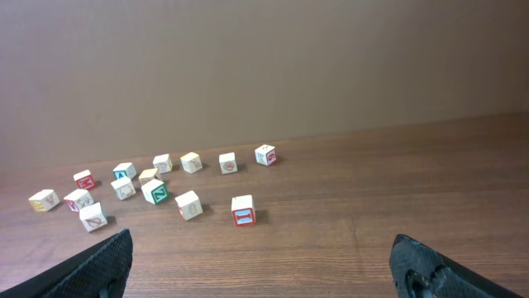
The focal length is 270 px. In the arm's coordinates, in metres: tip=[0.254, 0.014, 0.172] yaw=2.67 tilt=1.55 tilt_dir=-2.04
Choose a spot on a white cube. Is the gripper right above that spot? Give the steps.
White cube: at (188, 201)
Going straight down, the gripper lands: below the image
Error right in the image: about -0.139 m
Error up in the image: about 0.265 m
Image right, in the arm's axes = (cos(yaw), sin(yaw)) = (cos(2.67), sin(2.67)) = (-0.891, 0.454)
Image up, in the arm's axes = (-sin(yaw), cos(yaw)) = (-0.454, -0.891)
Move = error right * image right + error up * image up = -0.139 * (-0.891, 0.454) + 0.265 * (-0.454, -0.891) = (0.004, -0.299) m
Goal = tip + move = (0.254, 0.014) + (0.004, -0.299) = (0.258, -0.285) m
Distance to move = sqrt(0.004^2 + (-0.299)^2) = 0.299 m
Lined up (within 0.02 m)? 0.299 >= 0.02, so no
